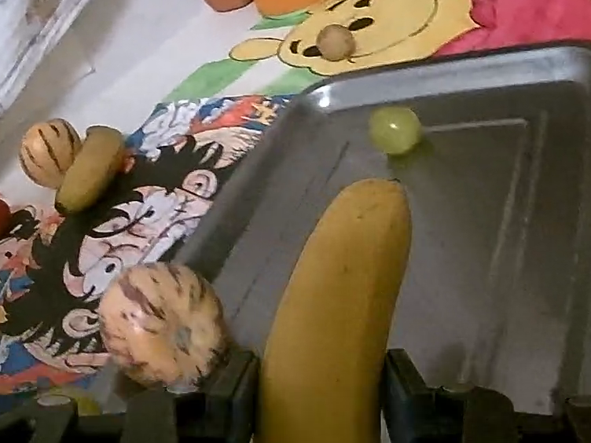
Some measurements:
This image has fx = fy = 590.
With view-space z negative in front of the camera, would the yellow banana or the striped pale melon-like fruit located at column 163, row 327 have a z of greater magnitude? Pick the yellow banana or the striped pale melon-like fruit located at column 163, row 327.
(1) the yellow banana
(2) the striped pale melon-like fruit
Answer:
(2)
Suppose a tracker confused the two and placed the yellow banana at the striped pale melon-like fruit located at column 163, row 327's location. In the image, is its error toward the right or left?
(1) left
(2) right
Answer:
(1)
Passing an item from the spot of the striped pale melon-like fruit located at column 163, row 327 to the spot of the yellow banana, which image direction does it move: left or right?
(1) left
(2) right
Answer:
(2)
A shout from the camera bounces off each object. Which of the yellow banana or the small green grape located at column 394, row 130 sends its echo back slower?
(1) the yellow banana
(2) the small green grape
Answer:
(2)
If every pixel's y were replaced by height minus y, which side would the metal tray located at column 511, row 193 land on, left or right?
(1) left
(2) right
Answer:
(2)
